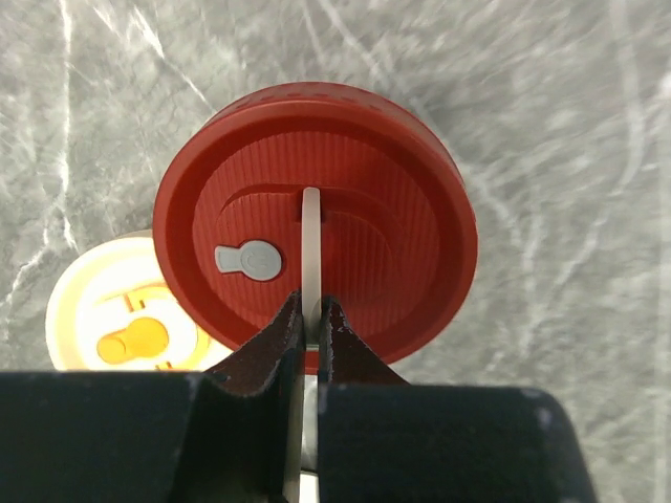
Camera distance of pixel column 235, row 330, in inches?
6.7 in
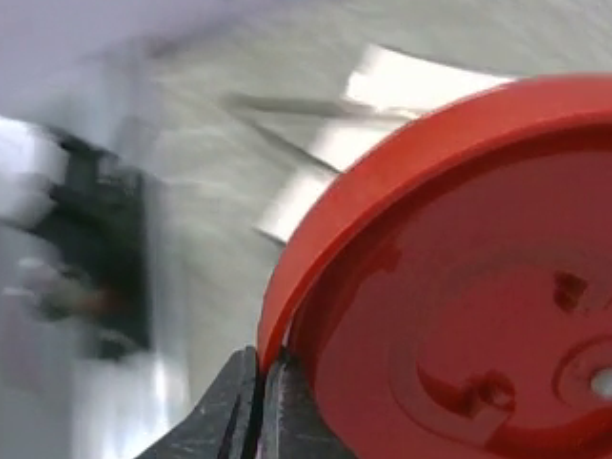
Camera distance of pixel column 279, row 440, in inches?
3.7 in
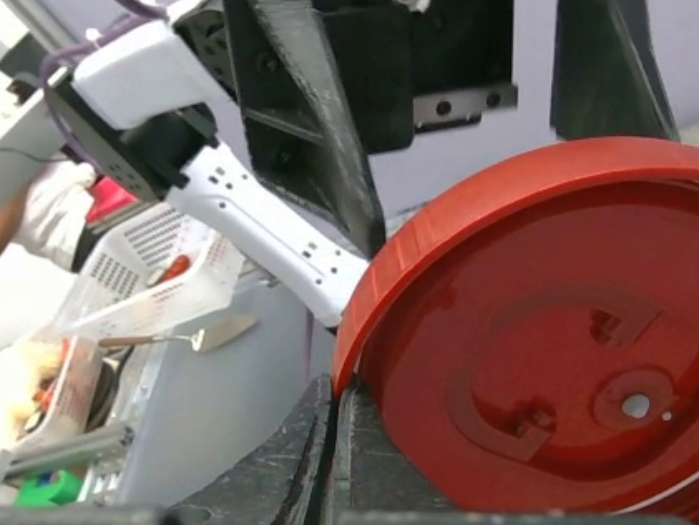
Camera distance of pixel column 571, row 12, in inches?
8.6 in
